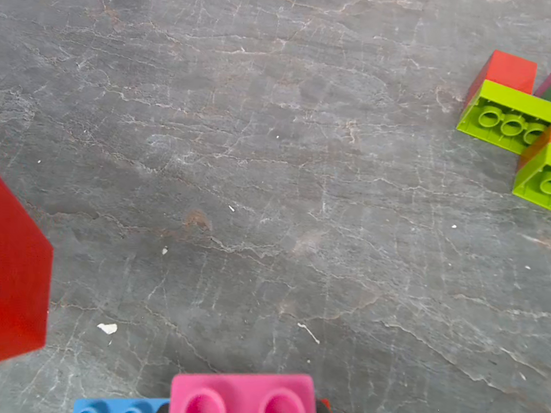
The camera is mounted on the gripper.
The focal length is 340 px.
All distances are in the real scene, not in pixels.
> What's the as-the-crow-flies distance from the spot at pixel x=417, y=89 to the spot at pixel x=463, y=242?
5.5 in
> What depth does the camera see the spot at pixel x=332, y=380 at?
7.1 in
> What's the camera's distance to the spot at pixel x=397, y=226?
9.3 in
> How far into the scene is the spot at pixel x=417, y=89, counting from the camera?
12.2 in
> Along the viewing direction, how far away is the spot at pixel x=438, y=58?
13.2 in
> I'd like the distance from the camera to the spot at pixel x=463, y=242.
9.2 in
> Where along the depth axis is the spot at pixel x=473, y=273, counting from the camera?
8.8 in
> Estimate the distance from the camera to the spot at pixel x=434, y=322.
8.0 in
